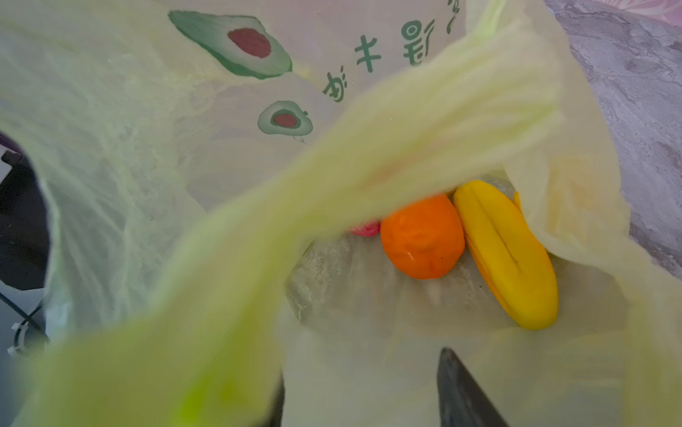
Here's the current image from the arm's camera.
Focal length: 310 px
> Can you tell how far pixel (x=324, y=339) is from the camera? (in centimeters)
Approximately 28.8 cm.
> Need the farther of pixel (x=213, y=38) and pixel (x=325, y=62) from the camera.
Pixel (x=325, y=62) is more distant.
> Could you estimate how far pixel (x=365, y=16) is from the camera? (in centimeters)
Maybe 18.2 cm.
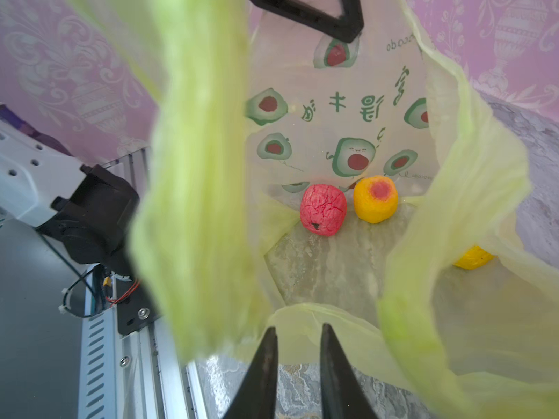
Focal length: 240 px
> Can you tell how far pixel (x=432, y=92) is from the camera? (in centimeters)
Approximately 14.4 cm.
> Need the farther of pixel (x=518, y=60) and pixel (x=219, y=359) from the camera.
Pixel (x=518, y=60) is more distant.
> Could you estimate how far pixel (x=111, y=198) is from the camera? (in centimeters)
Maybe 29.2 cm.
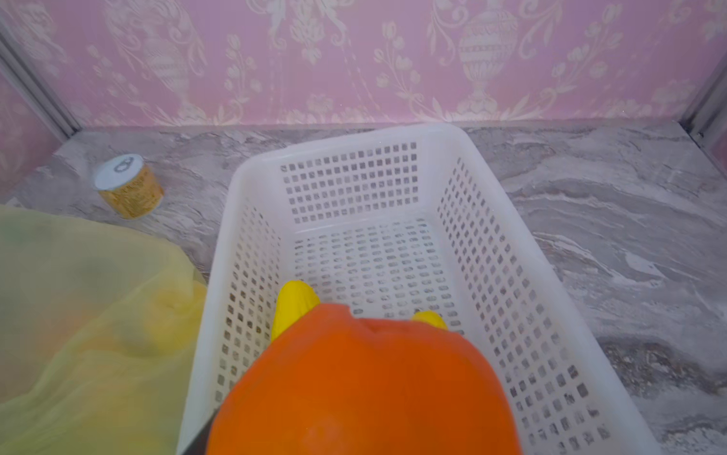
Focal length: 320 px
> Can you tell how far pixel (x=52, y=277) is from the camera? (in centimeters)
Approximately 22.5 cm.
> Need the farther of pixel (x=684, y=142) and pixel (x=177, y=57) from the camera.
Pixel (x=177, y=57) is more distant.
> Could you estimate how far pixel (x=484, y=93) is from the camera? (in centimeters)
Maybe 53.9 cm.
